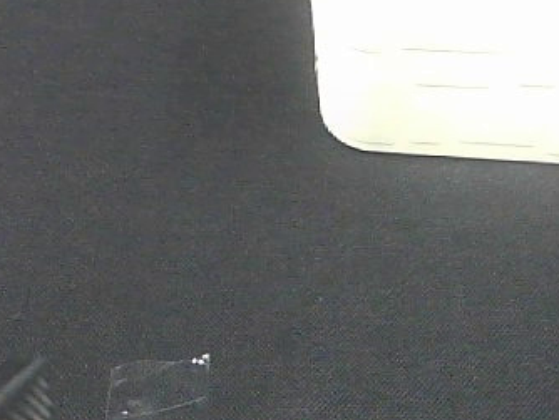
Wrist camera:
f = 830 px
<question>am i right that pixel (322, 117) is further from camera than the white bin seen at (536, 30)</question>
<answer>yes</answer>
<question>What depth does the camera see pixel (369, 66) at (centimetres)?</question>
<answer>38.2 centimetres</answer>
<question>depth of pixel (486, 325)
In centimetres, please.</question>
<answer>37.7 centimetres</answer>
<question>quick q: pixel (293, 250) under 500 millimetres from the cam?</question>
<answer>yes</answer>
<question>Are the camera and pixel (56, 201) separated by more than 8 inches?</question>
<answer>yes</answer>
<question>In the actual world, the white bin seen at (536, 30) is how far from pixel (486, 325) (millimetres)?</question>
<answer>131 millimetres</answer>
